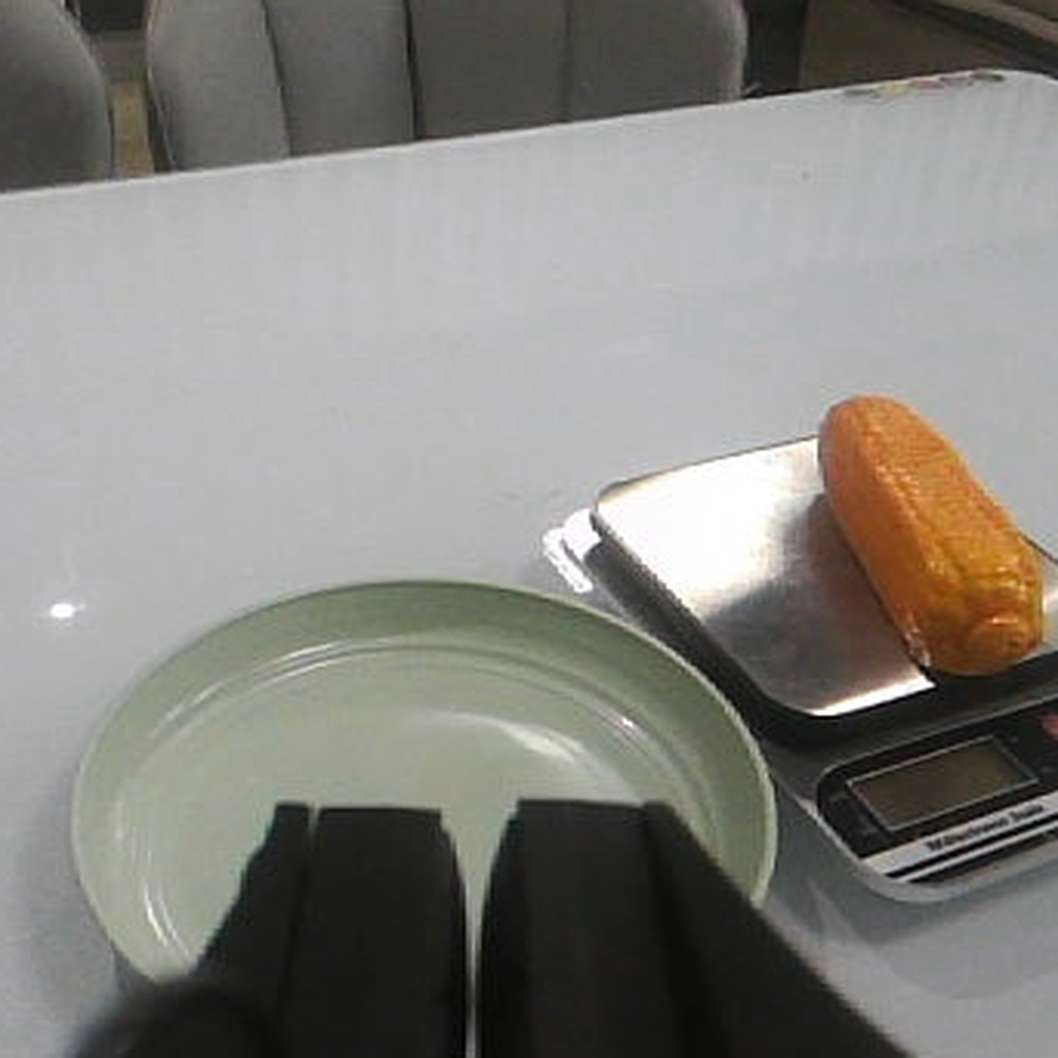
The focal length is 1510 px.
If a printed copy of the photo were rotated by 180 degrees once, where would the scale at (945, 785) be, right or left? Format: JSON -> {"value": "left"}
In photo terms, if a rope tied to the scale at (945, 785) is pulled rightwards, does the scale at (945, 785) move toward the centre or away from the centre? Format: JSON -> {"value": "away from the centre"}
